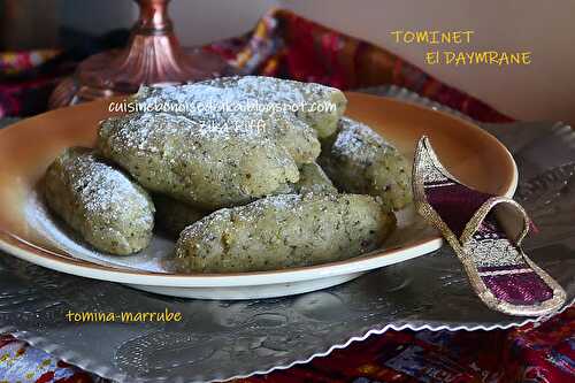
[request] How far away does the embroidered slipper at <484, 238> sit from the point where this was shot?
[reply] 45.0 cm.
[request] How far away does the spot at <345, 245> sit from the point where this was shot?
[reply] 46.0 cm.
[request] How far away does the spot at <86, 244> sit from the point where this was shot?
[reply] 48.8 cm.
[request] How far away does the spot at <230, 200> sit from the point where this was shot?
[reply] 47.8 cm.
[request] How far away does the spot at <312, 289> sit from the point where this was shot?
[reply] 46.1 cm.
